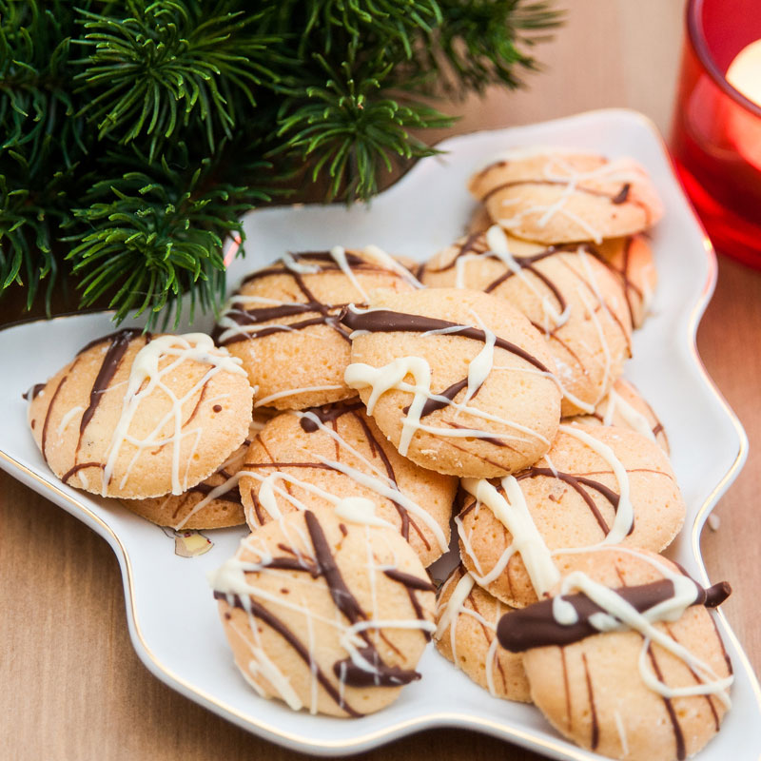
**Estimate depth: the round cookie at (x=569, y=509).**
31.2 cm

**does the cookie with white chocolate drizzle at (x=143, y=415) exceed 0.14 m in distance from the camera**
yes

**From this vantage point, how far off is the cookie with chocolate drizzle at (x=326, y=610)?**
29.2 cm

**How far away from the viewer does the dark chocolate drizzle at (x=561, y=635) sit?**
28.9 cm

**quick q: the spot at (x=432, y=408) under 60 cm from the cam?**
yes

